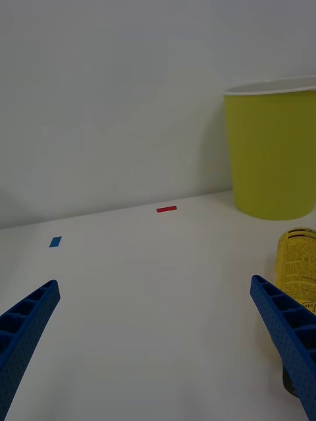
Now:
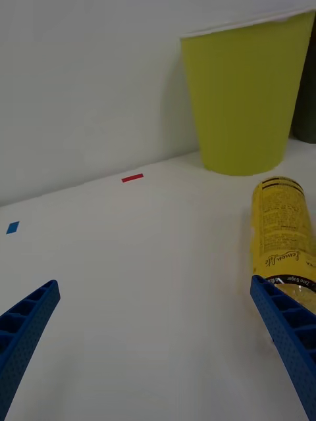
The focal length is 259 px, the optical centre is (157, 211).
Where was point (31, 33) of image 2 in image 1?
[98, 81]
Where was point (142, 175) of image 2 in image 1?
[176, 207]
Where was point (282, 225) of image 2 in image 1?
[302, 276]
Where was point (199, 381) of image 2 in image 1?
[210, 411]
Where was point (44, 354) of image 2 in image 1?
[73, 361]
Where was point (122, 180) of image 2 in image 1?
[157, 210]
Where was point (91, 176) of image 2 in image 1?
[129, 203]
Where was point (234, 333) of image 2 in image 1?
[247, 372]
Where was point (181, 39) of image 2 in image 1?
[224, 95]
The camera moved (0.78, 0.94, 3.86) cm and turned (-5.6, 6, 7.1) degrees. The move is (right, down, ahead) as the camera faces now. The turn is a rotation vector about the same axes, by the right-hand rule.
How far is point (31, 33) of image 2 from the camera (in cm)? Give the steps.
In image 1: (98, 81)
Lens distortion: small
Corrected for the turn = (98, 81) rotated by (5.6, -6, -7.1) degrees = (45, 53)
Parallax in y = 53 - 33 = 20 px
Pixels from centre = 53 - 211 = -158 px
Depth = (focal length * move down - pixels from centre * move ahead) / parallax = (259 * 0.94 - (-158) * 3.86) / 20 = (243.46 - (-609.88)) / 20 = 853.34 / 20 = 42.7 cm
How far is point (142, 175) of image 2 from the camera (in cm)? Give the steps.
In image 1: (176, 207)
Lens distortion: small
Corrected for the turn = (176, 207) rotated by (5.6, -6, -7.1) degrees = (147, 181)
Parallax in y = 181 - 175 = 6 px, too small to triangulate
Estimated depth ≈ 54.6 cm
